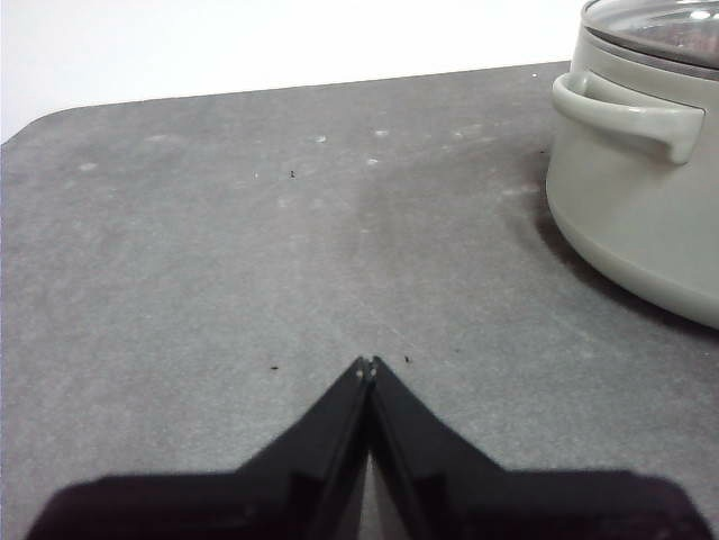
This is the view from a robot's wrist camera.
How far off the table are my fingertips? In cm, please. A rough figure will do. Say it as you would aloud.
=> ten centimetres
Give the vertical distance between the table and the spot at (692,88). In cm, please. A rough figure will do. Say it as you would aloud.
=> thirteen centimetres
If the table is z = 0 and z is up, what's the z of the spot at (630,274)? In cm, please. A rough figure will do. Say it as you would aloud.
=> three centimetres
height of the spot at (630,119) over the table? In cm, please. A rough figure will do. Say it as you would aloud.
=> twelve centimetres
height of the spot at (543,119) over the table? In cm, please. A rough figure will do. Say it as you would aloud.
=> zero centimetres
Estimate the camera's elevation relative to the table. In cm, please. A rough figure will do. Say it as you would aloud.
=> twenty centimetres
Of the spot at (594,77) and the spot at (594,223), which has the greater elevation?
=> the spot at (594,77)
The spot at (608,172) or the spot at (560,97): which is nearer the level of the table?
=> the spot at (608,172)
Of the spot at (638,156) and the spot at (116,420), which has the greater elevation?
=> the spot at (638,156)
